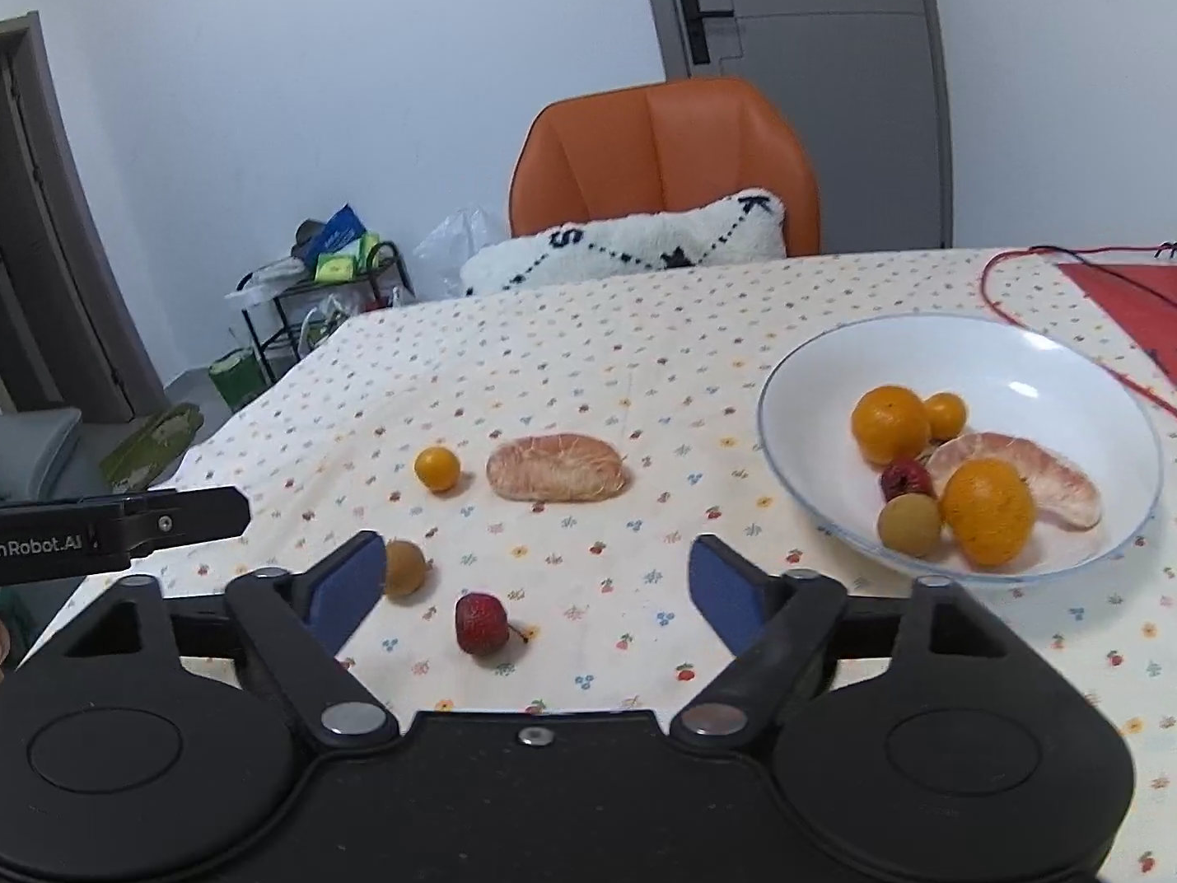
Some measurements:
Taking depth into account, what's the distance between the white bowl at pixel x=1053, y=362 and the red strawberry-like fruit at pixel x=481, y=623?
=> Approx. 32.0 cm
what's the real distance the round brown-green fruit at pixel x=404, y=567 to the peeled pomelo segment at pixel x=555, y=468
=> Approx. 9.1 cm
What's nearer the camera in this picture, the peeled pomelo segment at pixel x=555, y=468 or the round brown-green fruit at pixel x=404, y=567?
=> The round brown-green fruit
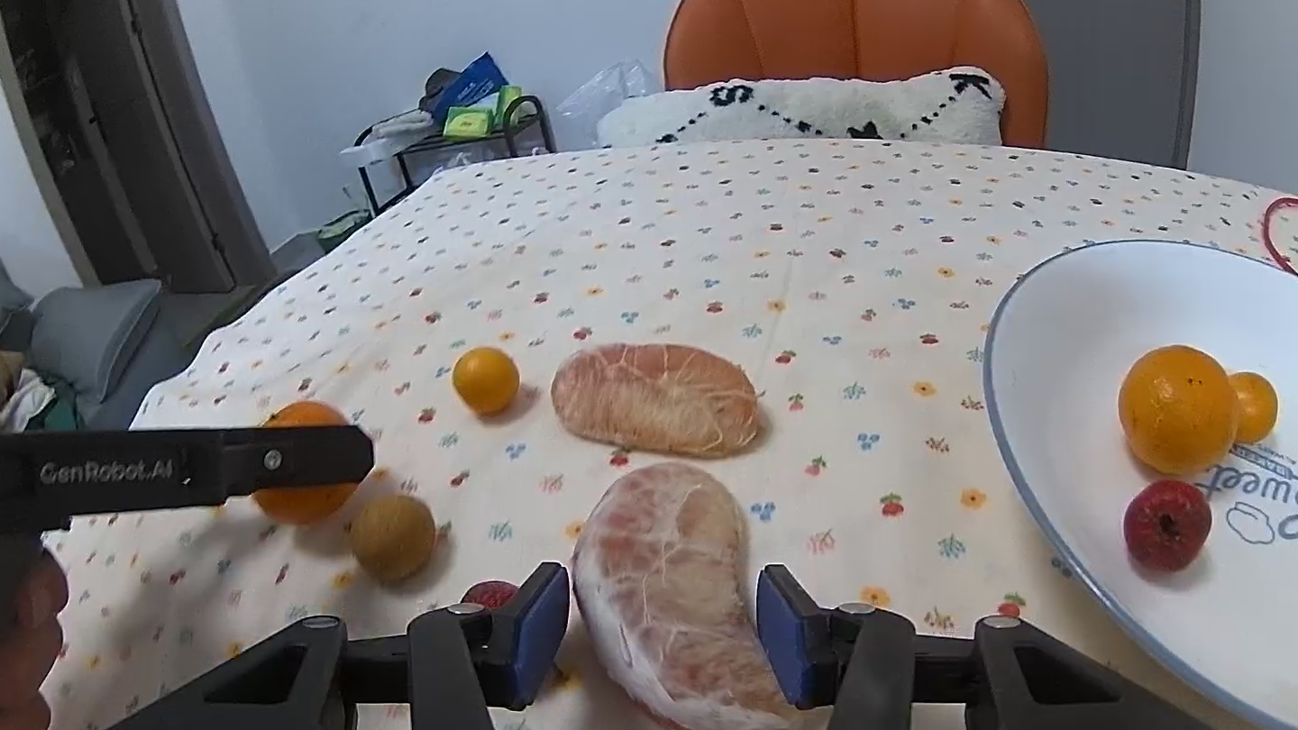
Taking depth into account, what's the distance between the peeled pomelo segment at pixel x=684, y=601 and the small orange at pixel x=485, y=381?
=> Approx. 13.8 cm
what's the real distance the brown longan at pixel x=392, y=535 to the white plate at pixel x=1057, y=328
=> Approx. 21.7 cm
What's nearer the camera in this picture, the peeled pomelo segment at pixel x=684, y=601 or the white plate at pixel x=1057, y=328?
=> The peeled pomelo segment
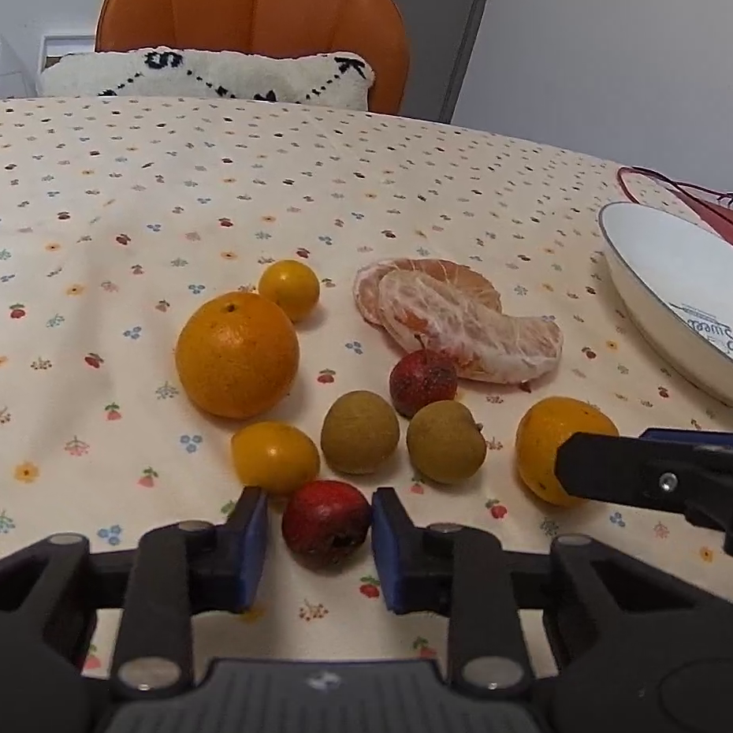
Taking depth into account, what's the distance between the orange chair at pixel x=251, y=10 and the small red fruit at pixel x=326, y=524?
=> Approx. 87.5 cm
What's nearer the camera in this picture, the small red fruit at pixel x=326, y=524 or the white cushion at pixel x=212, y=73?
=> The small red fruit
